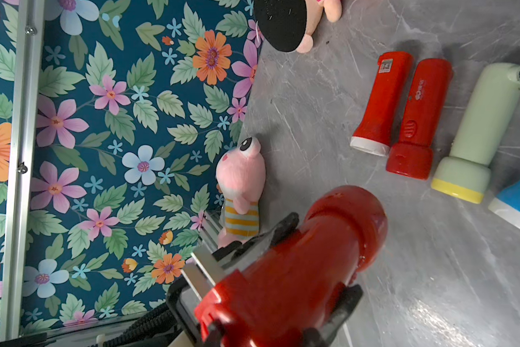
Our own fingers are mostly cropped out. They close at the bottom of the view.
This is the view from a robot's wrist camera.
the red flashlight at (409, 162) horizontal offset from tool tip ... 162 millimetres to the right
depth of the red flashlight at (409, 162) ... 304 millimetres
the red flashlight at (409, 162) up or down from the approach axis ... down
